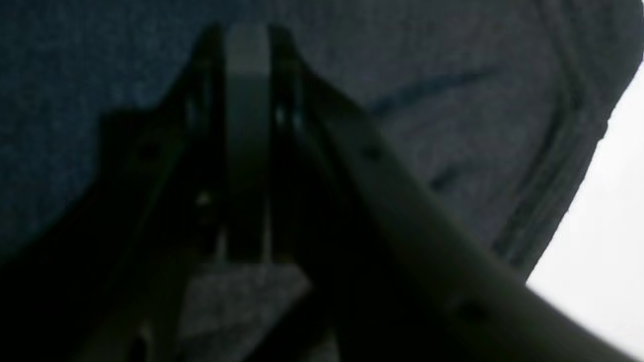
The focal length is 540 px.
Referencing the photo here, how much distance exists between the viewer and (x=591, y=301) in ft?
0.639

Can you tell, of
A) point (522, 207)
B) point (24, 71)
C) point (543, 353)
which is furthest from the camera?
point (522, 207)

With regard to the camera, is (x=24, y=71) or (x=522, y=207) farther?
(x=522, y=207)

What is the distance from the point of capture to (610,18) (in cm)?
16.6

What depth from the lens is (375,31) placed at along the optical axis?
0.486ft

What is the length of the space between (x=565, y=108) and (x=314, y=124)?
0.112 metres

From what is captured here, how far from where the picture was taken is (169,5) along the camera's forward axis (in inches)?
5.15

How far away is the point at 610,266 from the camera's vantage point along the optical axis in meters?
0.194

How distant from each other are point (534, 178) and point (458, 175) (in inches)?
0.98

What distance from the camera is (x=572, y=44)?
0.165 metres

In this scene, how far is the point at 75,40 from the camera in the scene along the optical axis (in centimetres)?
12.7

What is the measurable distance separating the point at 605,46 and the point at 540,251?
6.5 cm

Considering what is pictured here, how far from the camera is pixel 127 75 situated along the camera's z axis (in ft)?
0.435

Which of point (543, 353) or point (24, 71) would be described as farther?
point (24, 71)

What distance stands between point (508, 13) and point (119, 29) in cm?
10.9

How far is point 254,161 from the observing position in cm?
9.1

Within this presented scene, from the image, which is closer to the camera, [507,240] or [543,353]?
[543,353]

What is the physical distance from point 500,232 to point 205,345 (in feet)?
0.309

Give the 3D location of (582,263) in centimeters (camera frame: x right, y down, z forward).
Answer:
(8.2, 2.5, 19.0)

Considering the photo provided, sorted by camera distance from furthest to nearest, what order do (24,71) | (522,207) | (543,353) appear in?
(522,207), (24,71), (543,353)

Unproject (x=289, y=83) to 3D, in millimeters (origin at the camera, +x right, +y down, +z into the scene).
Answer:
(-6, -17, 90)

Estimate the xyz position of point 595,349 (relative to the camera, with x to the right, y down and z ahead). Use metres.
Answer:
(0.026, 0.016, 0.057)

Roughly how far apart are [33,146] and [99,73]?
25 millimetres
